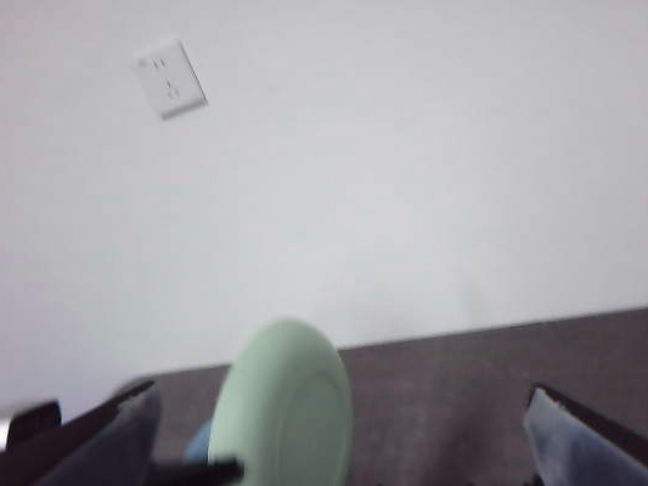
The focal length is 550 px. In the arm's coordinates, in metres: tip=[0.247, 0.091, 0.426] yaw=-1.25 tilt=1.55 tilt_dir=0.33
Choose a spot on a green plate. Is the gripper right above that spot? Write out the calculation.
Green plate: pixel (282, 413)
Going straight down, the gripper lands: below the picture
Error right in the picture ≈ -0.085 m
Error up in the picture ≈ 0.208 m
Picture right, in the arm's axes = (cos(yaw), sin(yaw)) = (cos(-1.25), sin(-1.25)) = (0.315, -0.949)
Picture up, in the arm's axes = (-sin(yaw), cos(yaw)) = (0.949, 0.315)
Move = error right × picture right + error up × picture up = -0.085 × (0.315, -0.949) + 0.208 × (0.949, 0.315) = (0.171, 0.146) m
Target = tip + move = (0.247, 0.091) + (0.171, 0.146) = (0.418, 0.237) m
Length of the move = √(0.171² + 0.146²) = 0.225 m
Lined up (within 0.02 m)? 0.225 ≥ 0.02, so no
